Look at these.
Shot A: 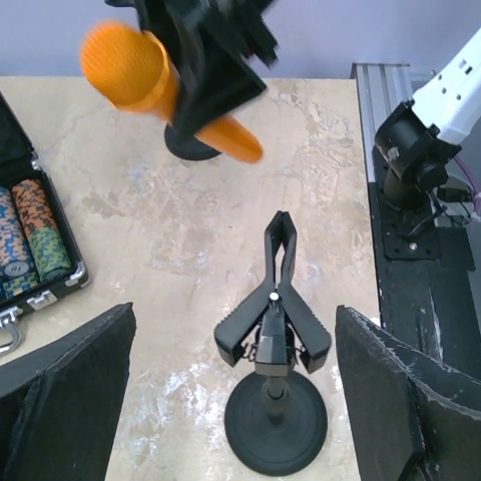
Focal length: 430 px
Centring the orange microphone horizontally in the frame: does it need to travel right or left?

Right

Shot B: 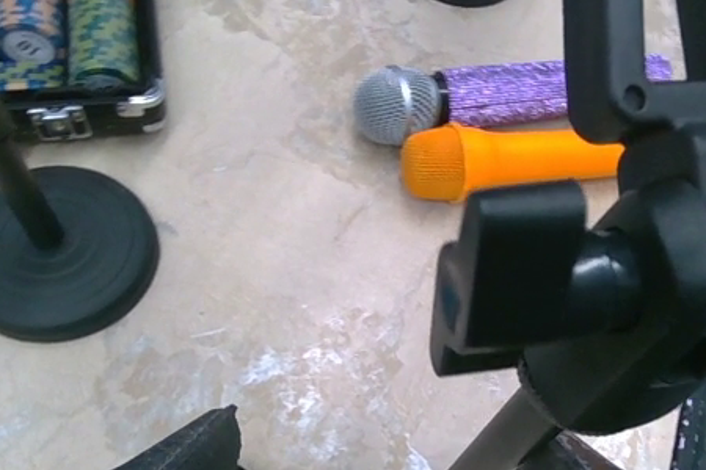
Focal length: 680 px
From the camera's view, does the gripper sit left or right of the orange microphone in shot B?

Left

